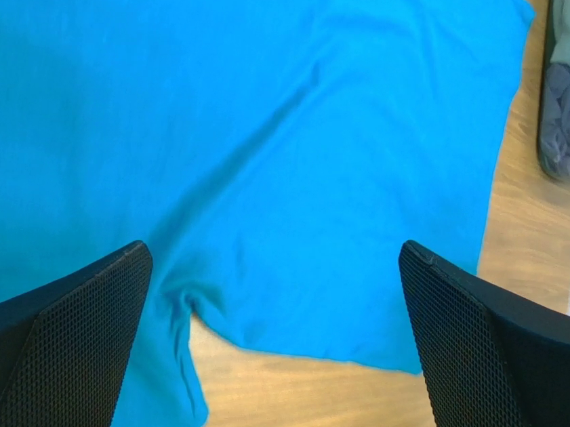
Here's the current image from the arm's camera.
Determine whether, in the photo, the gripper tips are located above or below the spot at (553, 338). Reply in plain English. The gripper tips appear above the spot at (553, 338) in the photo.
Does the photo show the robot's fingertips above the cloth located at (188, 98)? No.
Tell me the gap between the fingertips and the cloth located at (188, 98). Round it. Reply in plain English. Estimated at 16 cm.
